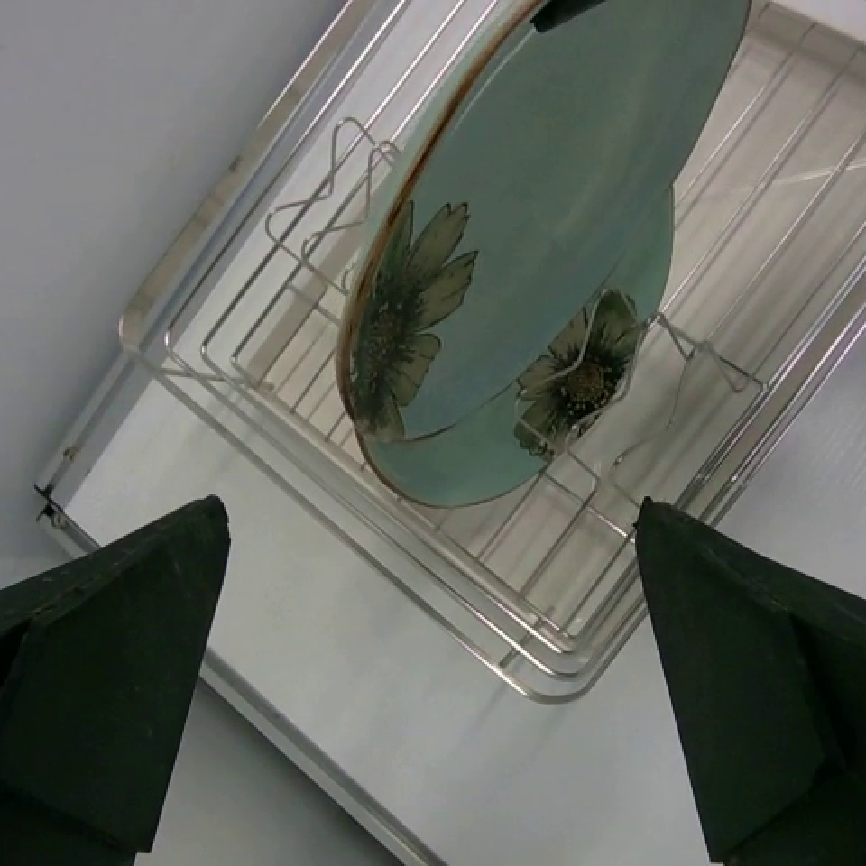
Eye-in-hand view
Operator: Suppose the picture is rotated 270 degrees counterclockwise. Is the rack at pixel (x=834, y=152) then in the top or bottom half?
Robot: Bottom.
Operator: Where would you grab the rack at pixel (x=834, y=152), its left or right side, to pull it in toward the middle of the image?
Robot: Left.
